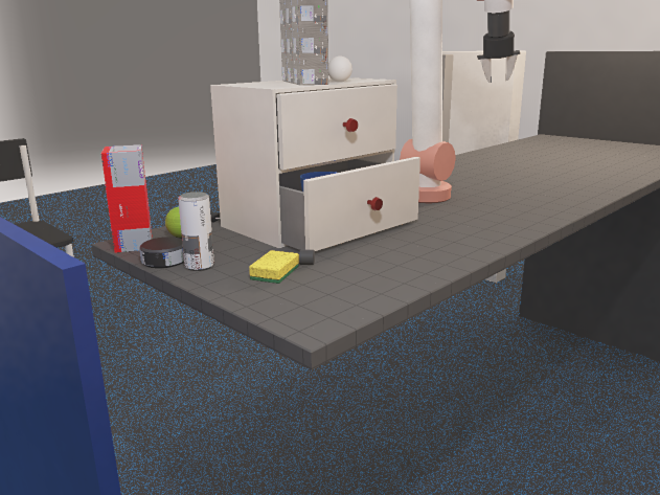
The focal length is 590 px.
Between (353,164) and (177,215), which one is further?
(353,164)

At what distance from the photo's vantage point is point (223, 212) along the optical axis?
128.9cm

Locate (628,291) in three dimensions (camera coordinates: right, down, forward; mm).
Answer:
(1218, 179, 2438)

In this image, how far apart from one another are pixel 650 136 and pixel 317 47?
64.80 inches

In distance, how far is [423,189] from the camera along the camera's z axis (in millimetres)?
1468

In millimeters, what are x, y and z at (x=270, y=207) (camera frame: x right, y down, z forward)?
(-117, -78, 1155)

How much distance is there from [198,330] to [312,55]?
183.1 cm

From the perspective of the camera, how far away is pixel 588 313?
258.0cm

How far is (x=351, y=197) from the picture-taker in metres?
1.155

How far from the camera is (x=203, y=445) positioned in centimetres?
193.2

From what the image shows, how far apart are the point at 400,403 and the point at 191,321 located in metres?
1.138

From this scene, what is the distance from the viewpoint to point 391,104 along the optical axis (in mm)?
1273

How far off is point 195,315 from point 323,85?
193.7 centimetres

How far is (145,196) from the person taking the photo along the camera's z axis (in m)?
1.139

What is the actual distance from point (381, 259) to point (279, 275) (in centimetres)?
21.3

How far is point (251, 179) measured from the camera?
118.0 cm

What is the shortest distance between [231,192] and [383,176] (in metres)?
0.320

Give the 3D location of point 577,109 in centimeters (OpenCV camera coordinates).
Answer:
(100.0, -55.7, 240.2)

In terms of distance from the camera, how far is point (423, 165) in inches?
57.39
